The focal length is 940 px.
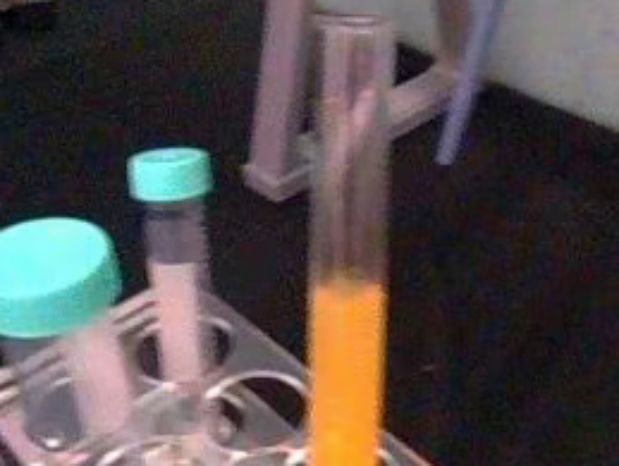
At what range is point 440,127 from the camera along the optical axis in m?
0.525

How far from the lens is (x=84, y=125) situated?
54.2 cm

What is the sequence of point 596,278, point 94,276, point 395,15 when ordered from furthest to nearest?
point 395,15, point 596,278, point 94,276

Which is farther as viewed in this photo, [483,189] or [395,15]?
[395,15]

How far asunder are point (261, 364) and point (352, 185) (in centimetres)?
8.5

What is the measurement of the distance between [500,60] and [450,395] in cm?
26.6

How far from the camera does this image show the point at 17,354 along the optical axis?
24.6 cm

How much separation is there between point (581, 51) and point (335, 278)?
1.114 feet

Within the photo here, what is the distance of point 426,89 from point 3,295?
344mm

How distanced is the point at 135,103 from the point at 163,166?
300mm

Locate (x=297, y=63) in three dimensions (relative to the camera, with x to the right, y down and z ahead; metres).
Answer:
(-0.005, -0.080, 0.447)

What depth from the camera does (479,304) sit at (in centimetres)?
40.5

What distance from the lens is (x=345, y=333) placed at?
0.236m

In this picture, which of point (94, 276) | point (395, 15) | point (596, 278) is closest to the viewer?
point (94, 276)

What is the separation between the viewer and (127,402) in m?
0.275

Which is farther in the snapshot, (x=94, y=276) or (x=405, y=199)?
(x=405, y=199)

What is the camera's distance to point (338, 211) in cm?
22.4

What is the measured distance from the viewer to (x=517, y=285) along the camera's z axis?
1.355 feet

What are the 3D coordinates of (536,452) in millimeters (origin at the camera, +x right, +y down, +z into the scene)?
(83, 80, 338)

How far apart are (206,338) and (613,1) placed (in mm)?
311

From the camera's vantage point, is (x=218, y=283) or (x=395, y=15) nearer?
(x=218, y=283)

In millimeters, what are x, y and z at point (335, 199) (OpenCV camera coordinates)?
(7, -8, 223)

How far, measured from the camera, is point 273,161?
0.470 meters
